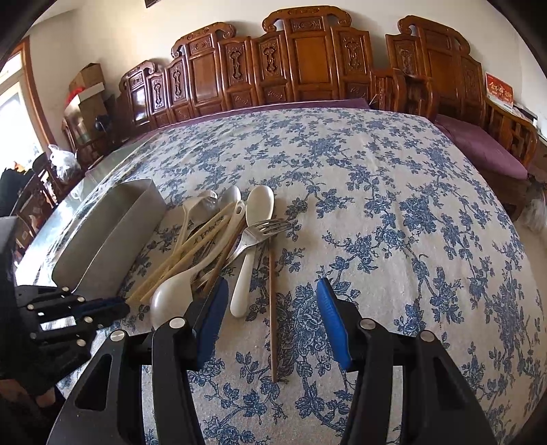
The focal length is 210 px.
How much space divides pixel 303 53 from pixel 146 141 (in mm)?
966

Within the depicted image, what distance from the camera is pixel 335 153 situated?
1.077 ft

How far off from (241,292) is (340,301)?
105 millimetres

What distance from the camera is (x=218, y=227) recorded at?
245mm

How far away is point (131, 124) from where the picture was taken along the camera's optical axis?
4.703ft

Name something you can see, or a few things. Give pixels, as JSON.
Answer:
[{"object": "purple cushion", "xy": [479, 144]}]

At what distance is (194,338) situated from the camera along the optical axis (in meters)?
0.071

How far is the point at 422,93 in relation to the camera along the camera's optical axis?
1.667 ft

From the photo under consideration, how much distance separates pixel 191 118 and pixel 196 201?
1390 millimetres

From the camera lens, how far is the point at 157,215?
0.274m

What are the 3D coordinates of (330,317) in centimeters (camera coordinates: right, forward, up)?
(2.7, 9.0, -4.0)

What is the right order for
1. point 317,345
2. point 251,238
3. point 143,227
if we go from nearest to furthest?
point 317,345
point 251,238
point 143,227

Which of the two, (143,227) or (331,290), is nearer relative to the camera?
(331,290)

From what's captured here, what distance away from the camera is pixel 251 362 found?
13.9cm

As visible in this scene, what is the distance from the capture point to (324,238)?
211 millimetres

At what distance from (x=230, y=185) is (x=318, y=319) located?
9.14 inches

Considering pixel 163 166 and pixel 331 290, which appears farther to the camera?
pixel 163 166

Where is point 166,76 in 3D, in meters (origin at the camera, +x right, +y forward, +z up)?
(-0.800, 1.125, 1.167)
